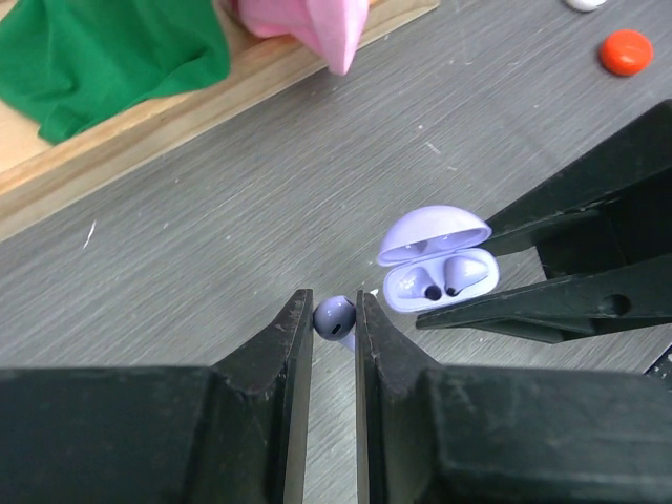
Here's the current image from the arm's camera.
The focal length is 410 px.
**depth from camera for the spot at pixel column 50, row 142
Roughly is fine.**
0.32 metres.

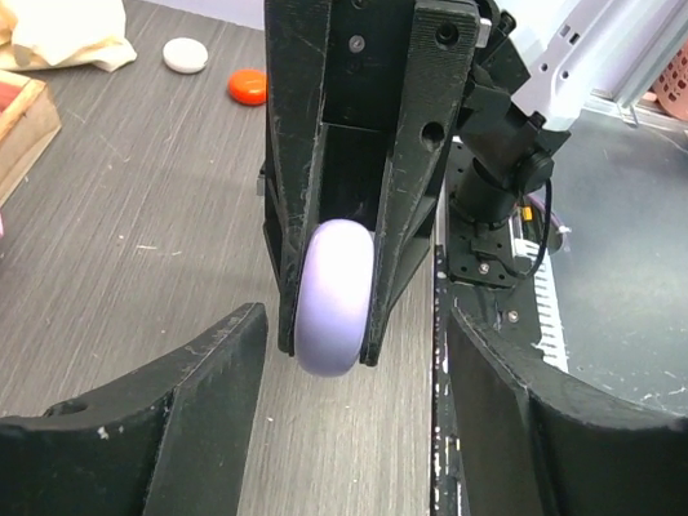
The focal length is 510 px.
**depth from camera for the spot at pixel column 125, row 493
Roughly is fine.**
0.06 metres.

